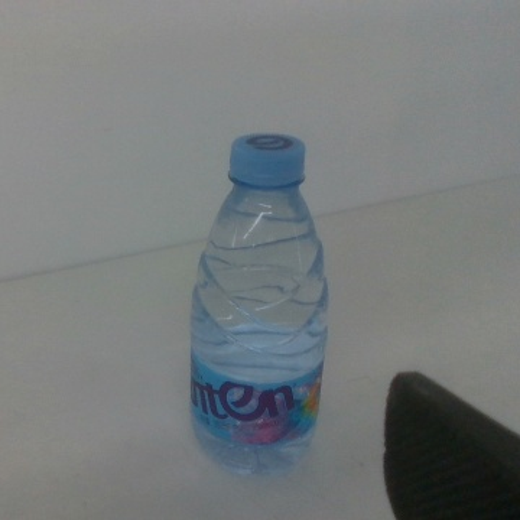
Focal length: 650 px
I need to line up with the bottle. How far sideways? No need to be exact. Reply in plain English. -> Probably 4 centimetres right.
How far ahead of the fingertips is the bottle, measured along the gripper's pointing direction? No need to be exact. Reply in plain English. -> The bottle is 15 centimetres ahead.
